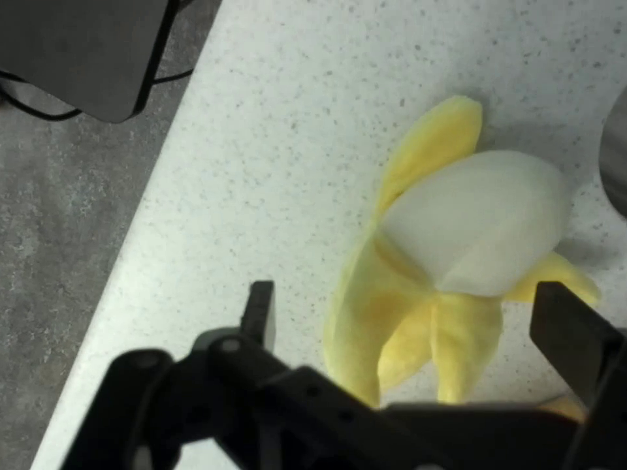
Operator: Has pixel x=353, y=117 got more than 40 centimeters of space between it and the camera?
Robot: no
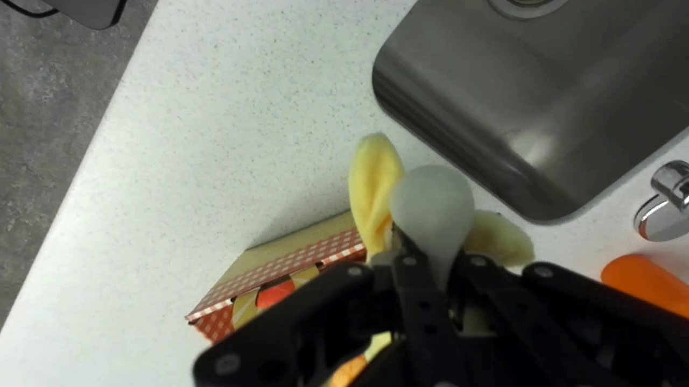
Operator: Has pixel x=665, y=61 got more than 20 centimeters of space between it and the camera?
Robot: yes
